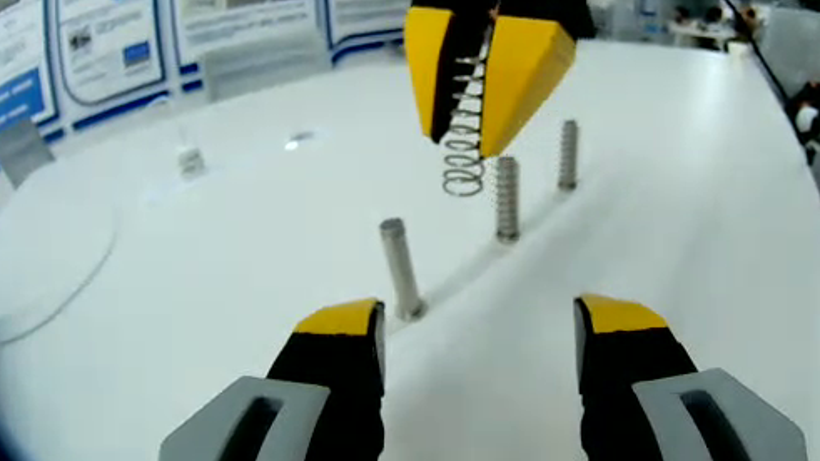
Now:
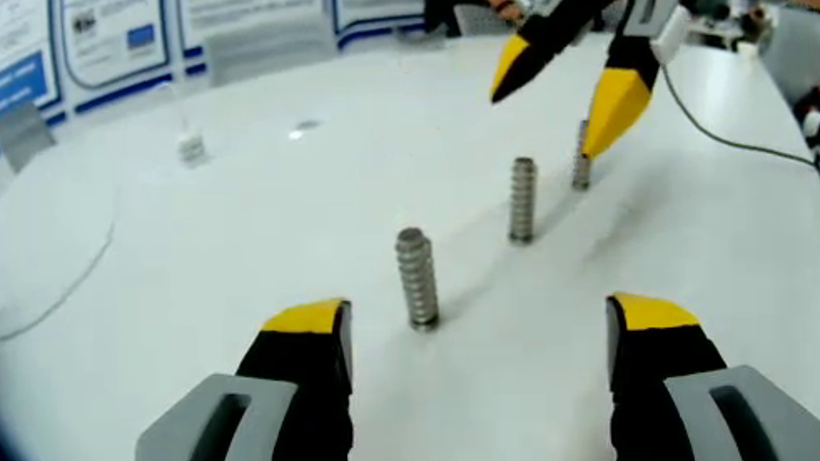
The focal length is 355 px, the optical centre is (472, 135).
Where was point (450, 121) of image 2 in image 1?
hidden
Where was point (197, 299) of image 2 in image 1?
[195, 301]
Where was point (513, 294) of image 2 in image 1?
[499, 289]
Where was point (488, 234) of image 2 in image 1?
[476, 232]
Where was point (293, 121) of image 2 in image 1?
[288, 133]
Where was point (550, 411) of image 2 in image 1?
[534, 401]
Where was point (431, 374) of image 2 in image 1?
[418, 366]
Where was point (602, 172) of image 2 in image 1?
[588, 172]
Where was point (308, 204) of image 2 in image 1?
[302, 210]
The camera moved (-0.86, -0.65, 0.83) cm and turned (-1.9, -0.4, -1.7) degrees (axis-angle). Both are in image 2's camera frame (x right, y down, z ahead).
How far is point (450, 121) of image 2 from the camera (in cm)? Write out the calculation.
Same point in image 1: hidden, so can't triangulate
Depth: about 44.4 cm
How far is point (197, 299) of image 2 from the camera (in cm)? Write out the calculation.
Same point in image 1: (195, 301)
Lens distortion: too large to triangulate
Depth: about 15.3 cm
